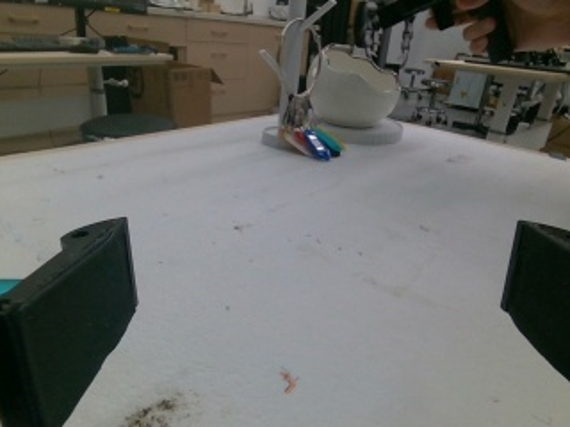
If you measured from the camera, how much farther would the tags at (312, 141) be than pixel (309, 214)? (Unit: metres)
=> 0.144 metres
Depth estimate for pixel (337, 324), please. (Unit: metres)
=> 0.198 metres
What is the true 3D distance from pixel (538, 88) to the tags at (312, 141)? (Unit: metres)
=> 2.725 metres
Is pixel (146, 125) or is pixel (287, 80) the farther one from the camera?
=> pixel (146, 125)
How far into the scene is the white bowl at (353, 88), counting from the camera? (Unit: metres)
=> 0.512 metres
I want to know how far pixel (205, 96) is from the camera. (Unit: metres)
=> 2.294 metres
